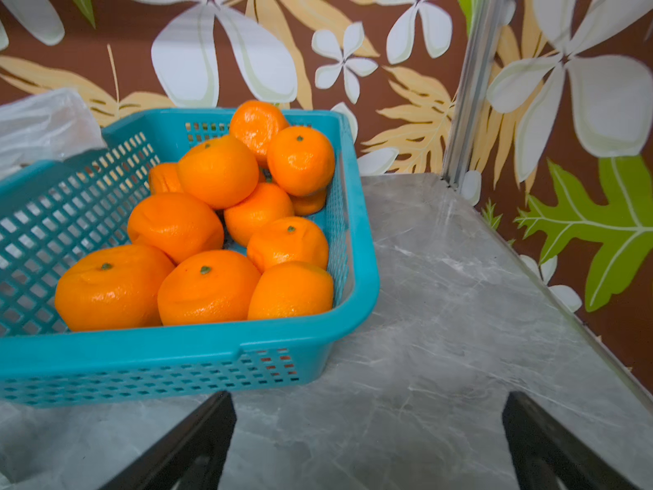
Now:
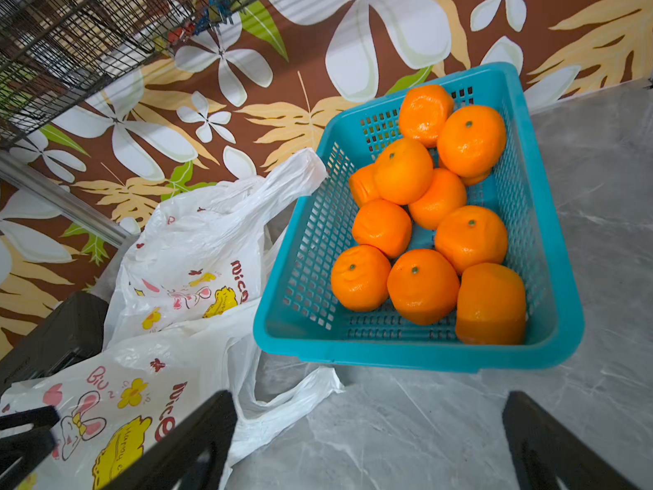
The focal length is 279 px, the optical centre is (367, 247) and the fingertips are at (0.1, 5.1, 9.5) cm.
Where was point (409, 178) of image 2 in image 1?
[224, 173]
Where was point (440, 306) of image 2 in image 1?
[232, 316]
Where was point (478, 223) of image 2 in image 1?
[297, 230]
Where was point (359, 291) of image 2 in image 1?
[107, 301]
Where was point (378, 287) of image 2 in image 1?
[145, 297]
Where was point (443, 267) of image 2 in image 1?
[246, 269]
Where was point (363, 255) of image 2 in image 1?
[133, 254]
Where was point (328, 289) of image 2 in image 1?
[49, 304]
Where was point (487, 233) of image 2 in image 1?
[306, 240]
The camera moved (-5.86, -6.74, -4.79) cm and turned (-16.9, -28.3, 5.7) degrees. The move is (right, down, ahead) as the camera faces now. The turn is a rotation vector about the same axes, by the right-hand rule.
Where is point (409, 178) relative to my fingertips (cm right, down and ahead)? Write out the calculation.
Same point in image 1: (224, 173)
Lens distortion: small
With the camera's turn undone = (224, 173) rotated by (16.9, 28.3, -5.7) degrees = (356, 98)
Parallax in y = 98 - 178 = -80 px
Pixels from centre = 98 - 247 = -149 px
Depth = (focal length · move down - pixels from centre · move ahead) / parallax = (279 · (-6.74) - (-149) · (-4.79)) / (-80) = (-1880.46 - 713.71) / (-80) = -2594.17 / (-80) = 32.4 cm
Right of the camera ≈ 4.9 cm
Down from the camera ≈ -7.5 cm
From the fingertips = (right, down, depth) - fingertips = (4.9, -7.5, 32.4) - (0.1, 5.1, 9.5) = (4.8, -12.6, 22.9) cm
Would closing now pinch that exact spot? no
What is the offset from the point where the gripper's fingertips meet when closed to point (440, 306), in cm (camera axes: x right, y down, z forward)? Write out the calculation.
Same point in image 1: (232, 316)
Lens distortion: small
With the camera's turn undone = (232, 316) rotated by (16.9, 28.3, -5.7) degrees = (384, 233)
Parallax in y = 233 - 306 = -73 px
Pixels from centre = 233 - 247 = -14 px
Depth = (focal length · move down - pixels from centre · move ahead) / parallax = (279 · (-6.74) - (-14) · (-4.79)) / (-73) = (-1880.46 - 67.06) / (-73) = -1947.52 / (-73) = 26.7 cm
Right of the camera ≈ 7.0 cm
Down from the camera ≈ 5.2 cm
From the fingertips = (right, down, depth) - fingertips = (7.0, 5.2, 26.7) - (0.1, 5.1, 9.5) = (6.9, 0.1, 17.2) cm
Would closing now pinch that exact spot? no
